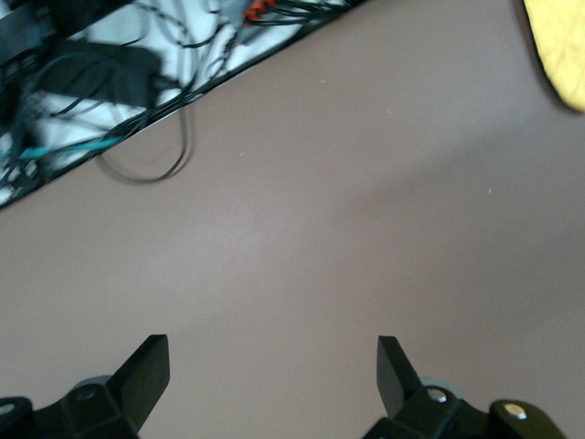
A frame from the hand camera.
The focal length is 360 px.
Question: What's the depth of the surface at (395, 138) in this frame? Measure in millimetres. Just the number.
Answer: 499

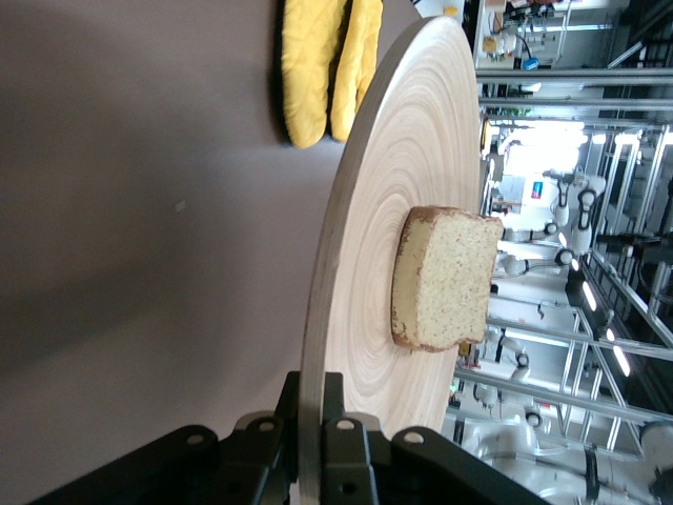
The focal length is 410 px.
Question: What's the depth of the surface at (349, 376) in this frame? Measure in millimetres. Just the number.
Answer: 188

